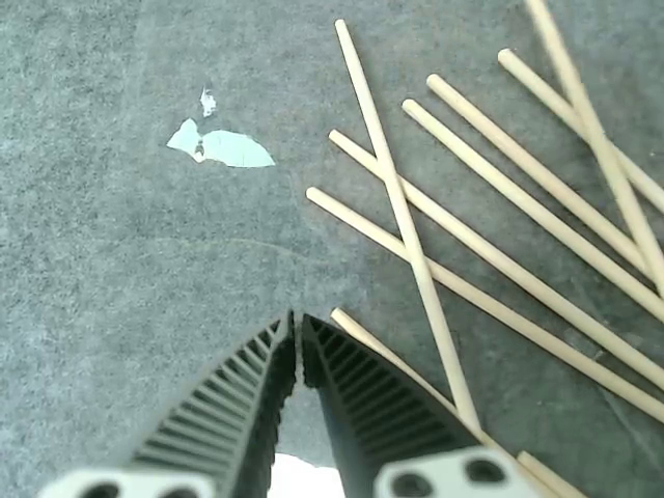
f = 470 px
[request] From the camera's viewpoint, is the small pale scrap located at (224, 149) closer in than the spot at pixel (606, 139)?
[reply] Nope
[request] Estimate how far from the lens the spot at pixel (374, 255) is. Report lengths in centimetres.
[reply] 17.4 centimetres.
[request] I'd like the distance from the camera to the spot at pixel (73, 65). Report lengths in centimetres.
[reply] Around 22.1 centimetres.
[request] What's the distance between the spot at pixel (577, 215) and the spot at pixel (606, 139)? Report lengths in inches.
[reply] It comes to 1.1 inches.
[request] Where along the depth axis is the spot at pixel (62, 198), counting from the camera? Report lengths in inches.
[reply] The camera is 8.1 inches from the spot at pixel (62, 198).
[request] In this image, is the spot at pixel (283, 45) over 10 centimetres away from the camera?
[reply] Yep
